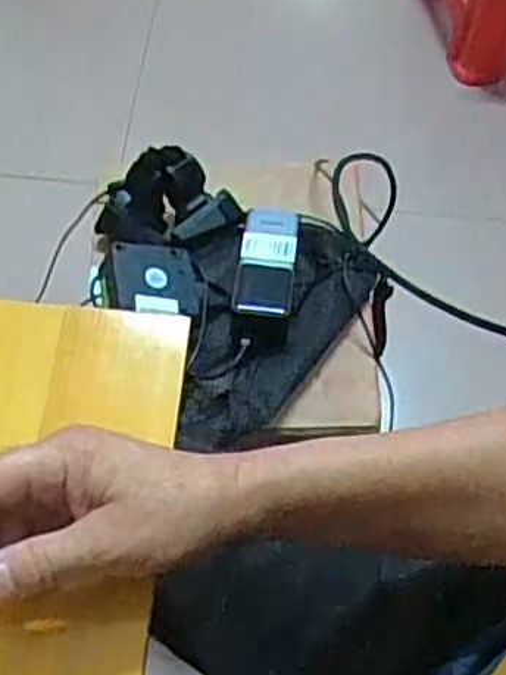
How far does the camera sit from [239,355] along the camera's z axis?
807mm

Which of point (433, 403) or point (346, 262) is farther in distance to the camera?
point (433, 403)

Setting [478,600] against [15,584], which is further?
[478,600]

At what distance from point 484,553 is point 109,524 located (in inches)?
7.63

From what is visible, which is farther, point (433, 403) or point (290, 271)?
point (433, 403)

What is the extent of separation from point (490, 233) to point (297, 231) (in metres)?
0.645

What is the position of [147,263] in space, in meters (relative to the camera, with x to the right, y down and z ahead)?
(-0.098, -0.068, 0.803)

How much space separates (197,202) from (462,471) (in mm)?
539

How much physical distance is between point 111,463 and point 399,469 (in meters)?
0.141

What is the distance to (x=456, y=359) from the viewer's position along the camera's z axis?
39.31 inches

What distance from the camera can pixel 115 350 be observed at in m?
0.520

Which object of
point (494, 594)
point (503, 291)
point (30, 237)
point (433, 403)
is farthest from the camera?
point (503, 291)

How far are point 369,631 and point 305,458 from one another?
0.184m

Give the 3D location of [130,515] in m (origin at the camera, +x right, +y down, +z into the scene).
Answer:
(-0.056, 0.081, 0.385)

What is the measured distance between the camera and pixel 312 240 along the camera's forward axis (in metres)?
0.851

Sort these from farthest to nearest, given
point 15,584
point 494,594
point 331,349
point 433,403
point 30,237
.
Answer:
point 30,237
point 433,403
point 331,349
point 494,594
point 15,584

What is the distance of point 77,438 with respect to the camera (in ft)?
1.299

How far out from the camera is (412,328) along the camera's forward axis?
3.146ft

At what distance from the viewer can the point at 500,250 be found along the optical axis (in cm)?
145.5

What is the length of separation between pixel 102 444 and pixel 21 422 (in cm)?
14.0

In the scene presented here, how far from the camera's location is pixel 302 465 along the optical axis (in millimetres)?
415

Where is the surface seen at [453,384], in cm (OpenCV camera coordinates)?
(24.2, 5.7, 102.8)

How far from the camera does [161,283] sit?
80.8 cm
